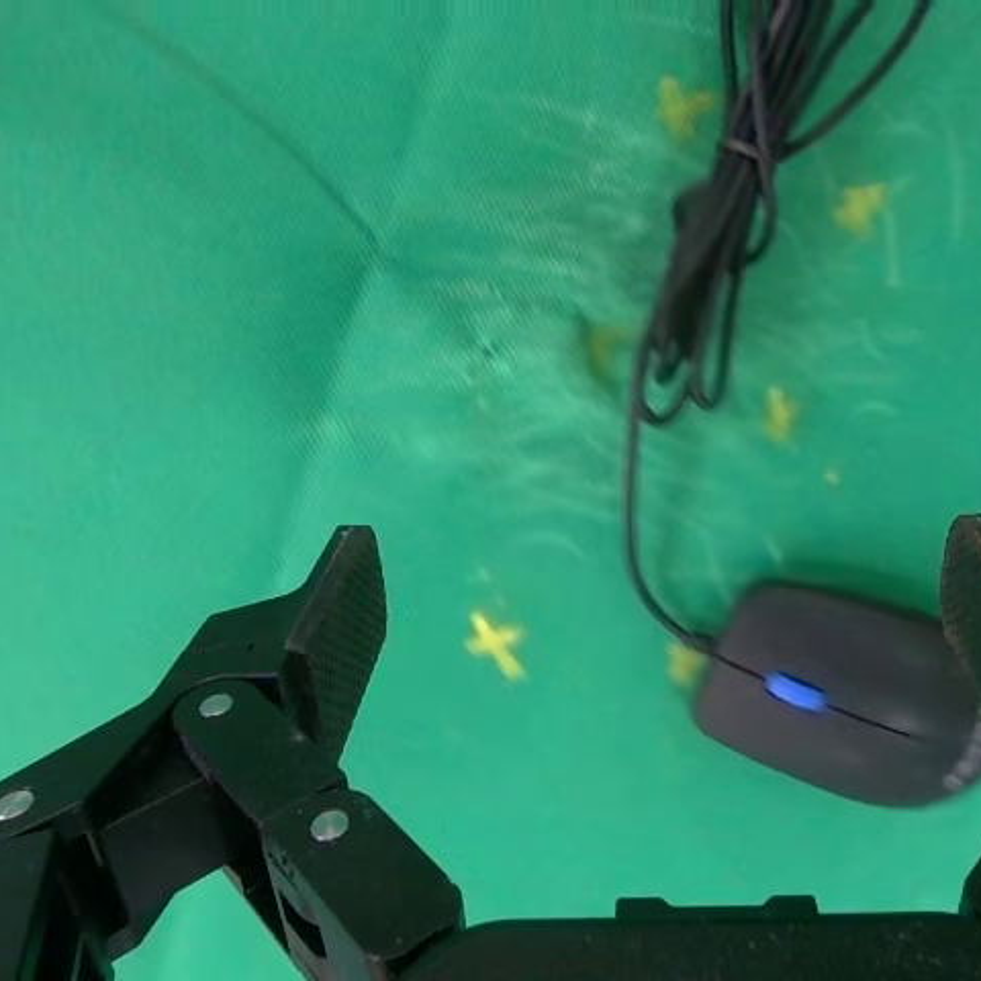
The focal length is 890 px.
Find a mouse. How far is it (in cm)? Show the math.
Pixel: (847, 697)
Edges: (827, 790), (884, 604)
Size in the image = sqrt((884 - 827)^2 + (790 - 604)^2) = 195 px
True size ≈ 6.1 cm
Distance = focal length * true size / size in the image = 890 * 6.1 / 195 = 27.8 cm
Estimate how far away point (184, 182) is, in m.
0.198
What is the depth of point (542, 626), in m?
0.257
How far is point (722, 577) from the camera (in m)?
0.266
